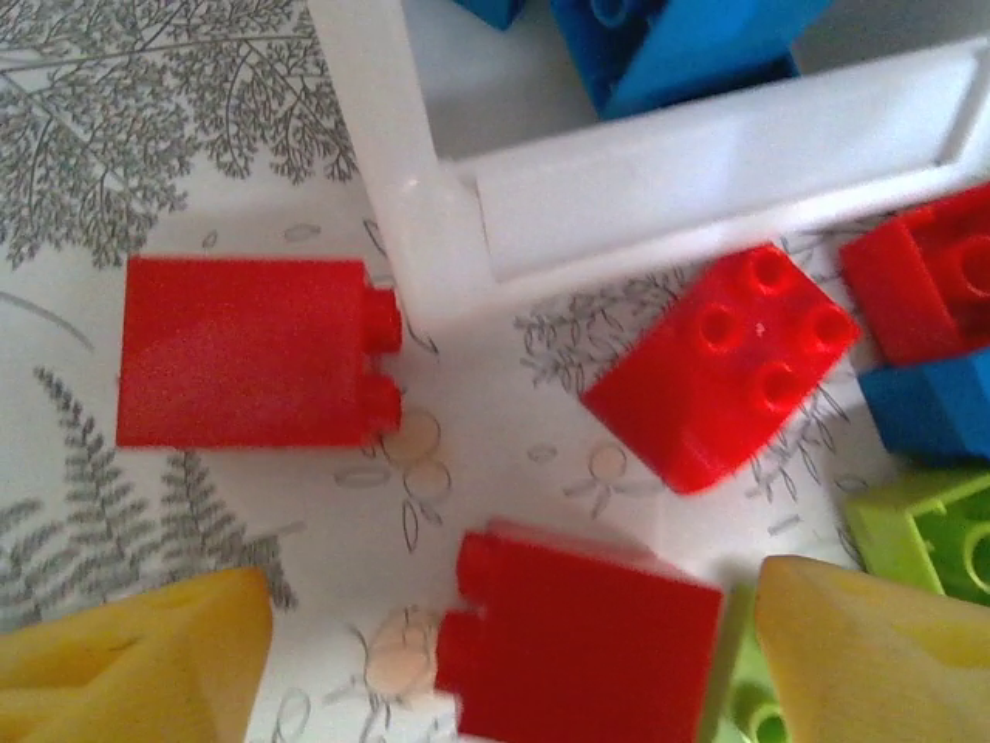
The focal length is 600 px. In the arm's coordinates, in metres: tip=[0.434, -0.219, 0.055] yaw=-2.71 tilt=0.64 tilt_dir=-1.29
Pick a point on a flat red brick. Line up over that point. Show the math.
Flat red brick: at (582, 658)
Where the gripper would land: (509, 589)
Gap right in the image ≈ 0.012 m
Gap up in the image ≈ -0.011 m
Image right, in the arm's axes = (cos(yaw), sin(yaw)) = (cos(-2.71), sin(-2.71)) = (-0.908, -0.418)
Image up, in the arm's axes = (-sin(yaw), cos(yaw)) = (0.418, -0.908)
Move = gap right × image right + gap up × image up = 0.012 × (-0.908, -0.418) + (-0.011) × (0.418, -0.908) = (-0.015, 0.005) m
New position = tip + move = (0.434, -0.219) + (-0.015, 0.005) = (0.419, -0.214) m
Distance to move = √((-0.015)² + 0.005²) = 0.016 m
Lined up to begin with (within 0.02 m)? 0.016 < 0.02, so yes
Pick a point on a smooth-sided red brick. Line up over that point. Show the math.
Smooth-sided red brick: at (248, 355)
Where the gripper would land: (509, 589)
Gap right in the image ≈ -0.043 m
Gap up in the image ≈ 0.038 m
Image right, in the arm's axes = (cos(yaw), sin(yaw)) = (cos(-2.71), sin(-2.71)) = (-0.908, -0.418)
Image up, in the arm's axes = (-sin(yaw), cos(yaw)) = (0.418, -0.908)
Move = gap right × image right + gap up × image up = -0.043 × (-0.908, -0.418) + 0.038 × (0.418, -0.908) = (0.055, -0.017) m
New position = tip + move = (0.434, -0.219) + (0.055, -0.017) = (0.489, -0.236) m
Distance to move = √(0.055² + (-0.017)²) = 0.058 m
Lined up to begin with (within 0.02 m)? 0.058 ≥ 0.02, so no
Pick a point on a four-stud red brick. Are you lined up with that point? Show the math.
Four-stud red brick: at (713, 364)
Where the gripper would land: (509, 589)
Gap right in the image ≈ 0.041 m
Gap up in the image ≈ 0.039 m
Image right, in the arm's axes = (cos(yaw), sin(yaw)) = (cos(-2.71), sin(-2.71)) = (-0.908, -0.418)
Image up, in the arm's axes = (-sin(yaw), cos(yaw)) = (0.418, -0.908)
Move = gap right × image right + gap up × image up = 0.041 × (-0.908, -0.418) + 0.039 × (0.418, -0.908) = (-0.021, -0.053) m
New position = tip + move = (0.434, -0.219) + (-0.021, -0.053) = (0.413, -0.272) m
Distance to move = √((-0.021)² + (-0.053)²) = 0.057 m
Lined up (within 0.02 m)? 0.057 ≥ 0.02, so no
